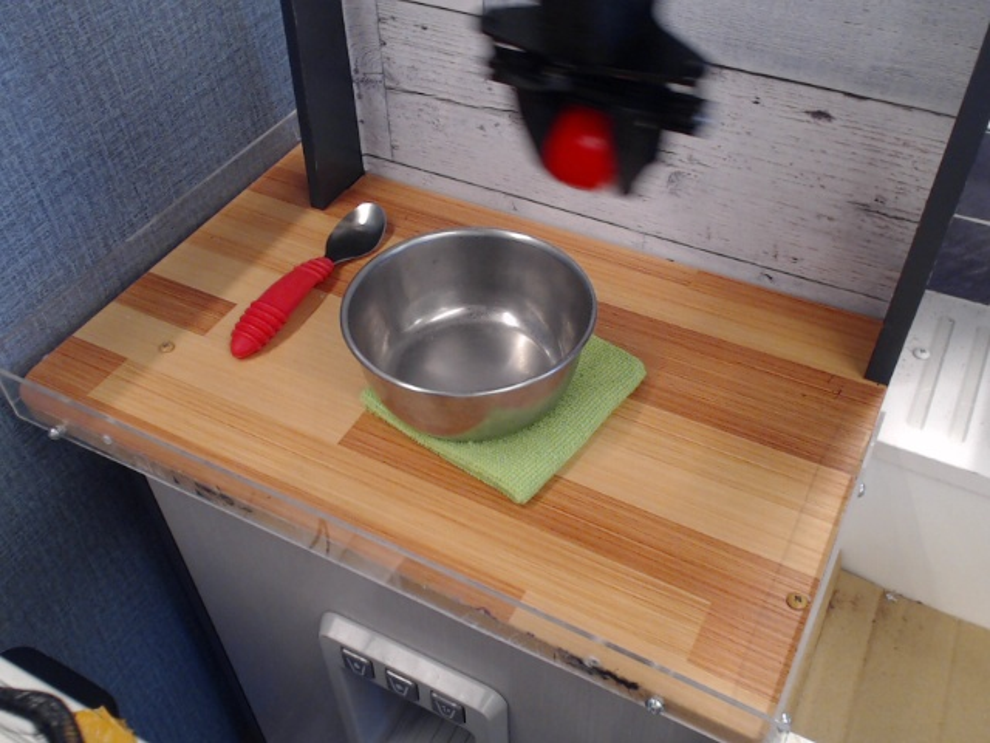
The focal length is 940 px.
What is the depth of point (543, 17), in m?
0.35
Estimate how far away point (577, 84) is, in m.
0.38
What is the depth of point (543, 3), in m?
0.34
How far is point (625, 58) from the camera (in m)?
0.35
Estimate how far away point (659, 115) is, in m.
0.36
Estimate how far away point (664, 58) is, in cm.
34.9
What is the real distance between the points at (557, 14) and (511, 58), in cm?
5.3
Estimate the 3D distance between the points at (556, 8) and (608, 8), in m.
0.02
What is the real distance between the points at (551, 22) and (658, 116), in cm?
5.5
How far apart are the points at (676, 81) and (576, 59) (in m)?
0.04
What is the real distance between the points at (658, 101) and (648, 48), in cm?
2.0
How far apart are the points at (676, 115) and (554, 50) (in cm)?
5.3
